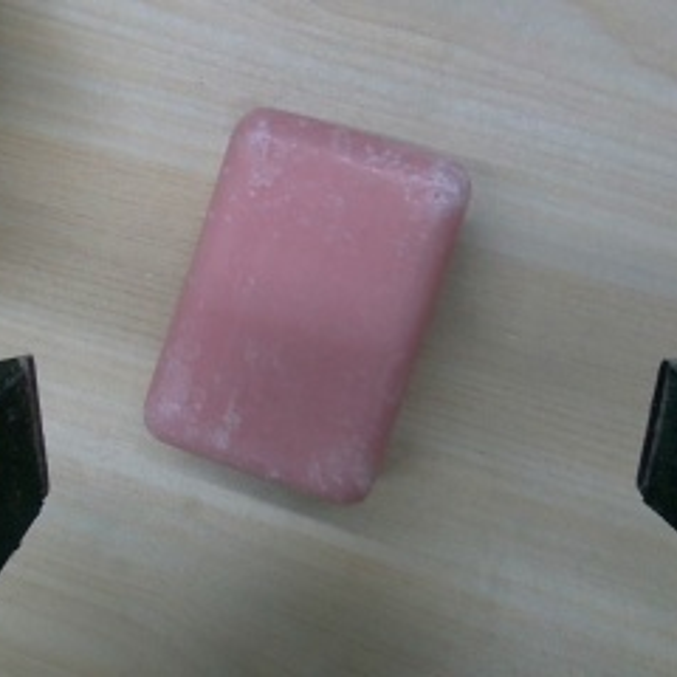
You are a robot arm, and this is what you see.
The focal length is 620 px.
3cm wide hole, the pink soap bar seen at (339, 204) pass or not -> no
